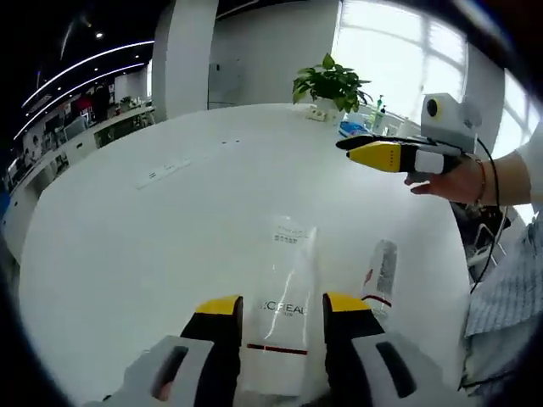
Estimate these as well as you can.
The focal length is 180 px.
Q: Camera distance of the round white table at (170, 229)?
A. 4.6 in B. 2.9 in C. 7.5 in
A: C
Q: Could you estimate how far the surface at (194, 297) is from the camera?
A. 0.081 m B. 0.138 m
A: B
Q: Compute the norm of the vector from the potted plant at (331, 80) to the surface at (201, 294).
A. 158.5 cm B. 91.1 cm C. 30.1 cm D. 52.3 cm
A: B
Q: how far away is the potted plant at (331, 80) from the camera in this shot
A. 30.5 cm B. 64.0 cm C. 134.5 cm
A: B
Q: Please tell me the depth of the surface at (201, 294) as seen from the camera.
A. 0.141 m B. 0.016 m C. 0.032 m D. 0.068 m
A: A
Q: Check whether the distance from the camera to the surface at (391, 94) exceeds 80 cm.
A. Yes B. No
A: A
